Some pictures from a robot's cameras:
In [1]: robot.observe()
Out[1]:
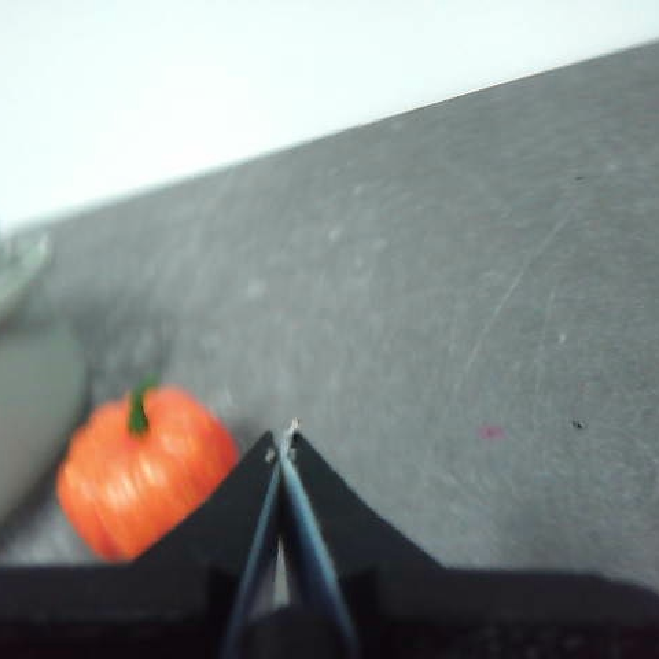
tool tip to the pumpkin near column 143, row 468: 16 cm
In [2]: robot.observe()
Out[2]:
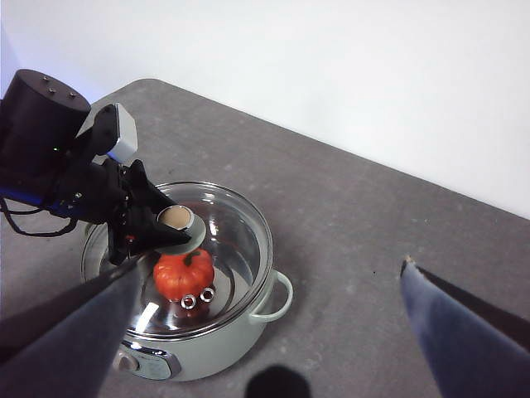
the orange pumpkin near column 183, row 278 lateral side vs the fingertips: left
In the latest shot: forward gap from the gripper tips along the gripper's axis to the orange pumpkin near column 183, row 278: 30 cm
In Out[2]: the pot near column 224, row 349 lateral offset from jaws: left by 6 cm
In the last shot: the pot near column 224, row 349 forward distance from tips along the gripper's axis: 24 cm
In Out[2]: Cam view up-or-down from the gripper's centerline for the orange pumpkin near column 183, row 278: down
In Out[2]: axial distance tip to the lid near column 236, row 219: 38 cm
